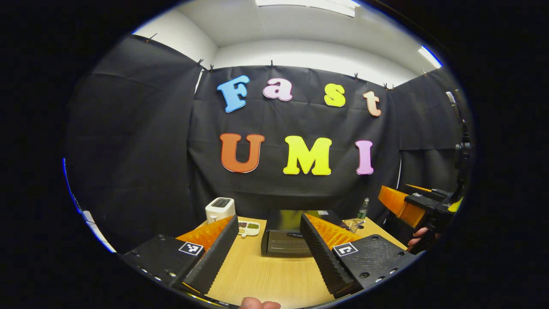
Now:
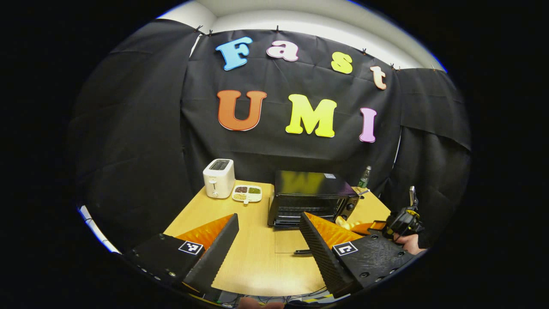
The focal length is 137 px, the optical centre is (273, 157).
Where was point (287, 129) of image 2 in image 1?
[285, 171]
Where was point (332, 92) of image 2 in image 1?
[326, 129]
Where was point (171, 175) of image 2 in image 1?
[176, 207]
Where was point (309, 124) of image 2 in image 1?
[306, 164]
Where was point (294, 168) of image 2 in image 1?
[293, 206]
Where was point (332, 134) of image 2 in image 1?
[328, 172]
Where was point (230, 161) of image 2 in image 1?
[231, 200]
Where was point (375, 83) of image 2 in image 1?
[369, 111]
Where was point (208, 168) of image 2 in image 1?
[210, 205]
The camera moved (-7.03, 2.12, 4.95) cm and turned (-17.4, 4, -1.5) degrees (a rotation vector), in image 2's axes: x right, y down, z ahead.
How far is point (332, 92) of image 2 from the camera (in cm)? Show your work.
In image 1: (326, 129)
Lens distortion: too large to triangulate
Depth ≈ 75.3 cm
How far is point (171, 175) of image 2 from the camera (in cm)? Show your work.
In image 1: (176, 207)
Lens distortion: too large to triangulate
Depth ≈ 68.0 cm
